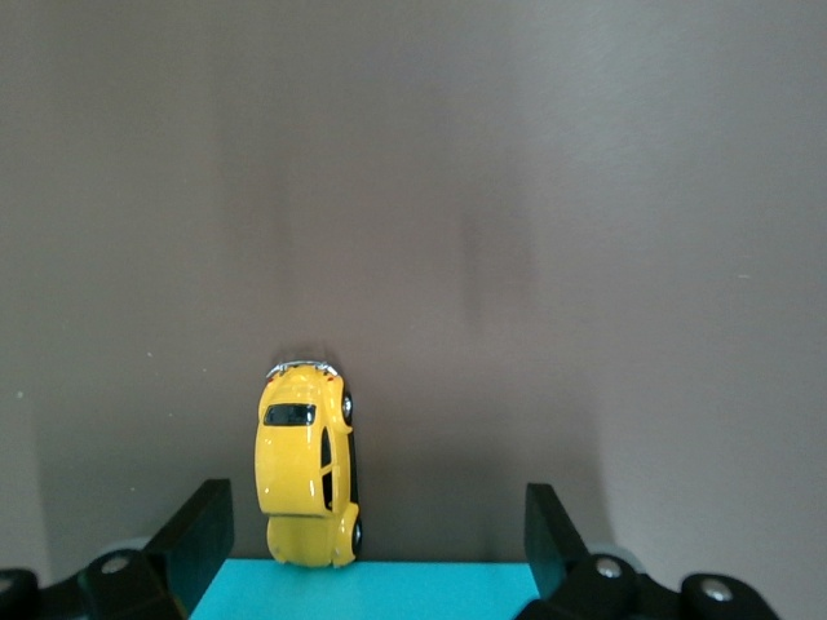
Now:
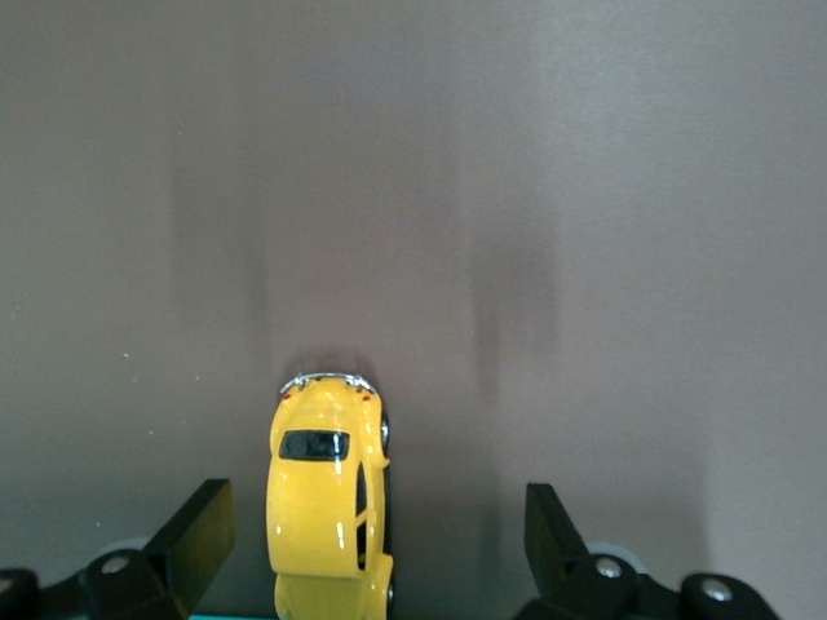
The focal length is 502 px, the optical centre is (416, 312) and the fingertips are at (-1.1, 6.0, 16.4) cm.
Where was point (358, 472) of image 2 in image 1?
[322, 434]
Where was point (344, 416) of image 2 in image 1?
[313, 393]
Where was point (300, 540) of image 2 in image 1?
[280, 487]
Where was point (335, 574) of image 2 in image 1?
[308, 511]
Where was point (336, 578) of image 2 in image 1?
[309, 516]
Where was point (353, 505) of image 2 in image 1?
[318, 459]
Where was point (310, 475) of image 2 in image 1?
[286, 437]
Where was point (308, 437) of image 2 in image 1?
[285, 409]
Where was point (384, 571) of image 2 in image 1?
[350, 515]
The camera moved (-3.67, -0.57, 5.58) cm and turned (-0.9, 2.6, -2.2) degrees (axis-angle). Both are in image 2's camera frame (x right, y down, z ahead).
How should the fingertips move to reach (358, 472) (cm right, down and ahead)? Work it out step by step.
Match in image 1: (322, 434)
Lens distortion: small
Corrected for the turn = (322, 434) rotated by (0.9, -2.6, 2.2) degrees = (294, 423)
Shift in x = 294 - 358 = -64 px
Pixels from centre = 294 - 416 = -122 px
Depth = (focal length * move right - pixels from centre * move ahead) / shift = (502 * (-3.67) - (-122) * 5.58) / (-64) = (-1842.34 - (-680.76)) / (-64) = -1161.58 / (-64) = 18.1 cm
Right of the camera = (x - centre x) * depth / focal length = (358 - 416) * 18.1 / 502 = -2.1 cm
Down from the camera = (y - centre y) * depth / focal length = (472 - 312) * 18.1 / 502 = 5.8 cm
Offset = (right, down, depth) - fingertips = (-2.1, 5.8, 18.1) - (-1.1, 6.0, 16.4) = (-1.0, -0.2, 1.7) cm
Between the fingers? no
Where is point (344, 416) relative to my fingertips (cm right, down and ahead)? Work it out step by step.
Match in image 1: (313, 393)
Lens distortion: small
Corrected for the turn = (313, 393) rotated by (0.9, -2.6, 2.2) degrees = (286, 381)
Shift in x = 286 - 344 = -58 px
Pixels from centre = 286 - 416 = -130 px
Depth = (focal length * move right - pixels from centre * move ahead) / shift = (502 * (-3.67) - (-130) * 5.58) / (-58) = (-1842.34 - (-725.4)) / (-58) = -1116.94 / (-58) = 19.3 cm
Right of the camera = (x - centre x) * depth / focal length = (344 - 416) * 19.3 / 502 = -2.8 cm
Down from the camera = (y - centre y) * depth / focal length = (416 - 312) * 19.3 / 502 = 4.0 cm
Offset = (right, down, depth) - fingertips = (-2.8, 4.0, 19.3) - (-1.1, 6.0, 16.4) = (-1.7, -2.0, 2.9) cm
Between the fingers? no
